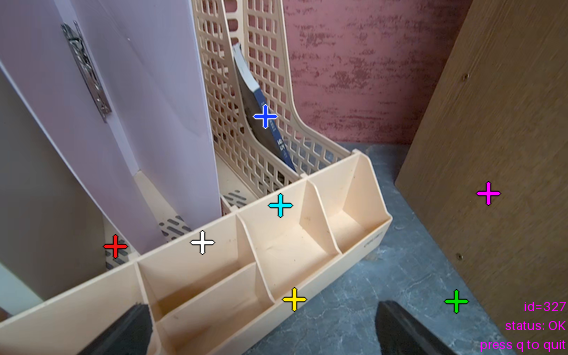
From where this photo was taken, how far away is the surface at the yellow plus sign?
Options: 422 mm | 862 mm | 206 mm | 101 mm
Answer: 206 mm
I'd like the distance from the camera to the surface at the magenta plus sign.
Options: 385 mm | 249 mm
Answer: 249 mm
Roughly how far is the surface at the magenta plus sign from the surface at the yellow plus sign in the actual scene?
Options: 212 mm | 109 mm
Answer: 212 mm
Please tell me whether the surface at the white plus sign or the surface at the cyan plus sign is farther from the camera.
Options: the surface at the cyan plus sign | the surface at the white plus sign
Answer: the surface at the cyan plus sign
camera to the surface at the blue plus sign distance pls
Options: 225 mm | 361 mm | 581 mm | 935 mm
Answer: 225 mm
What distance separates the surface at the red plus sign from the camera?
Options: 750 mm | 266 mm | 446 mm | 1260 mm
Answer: 266 mm
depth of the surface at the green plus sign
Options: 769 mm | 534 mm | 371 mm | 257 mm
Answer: 257 mm
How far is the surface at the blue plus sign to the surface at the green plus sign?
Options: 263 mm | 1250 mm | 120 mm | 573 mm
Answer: 263 mm
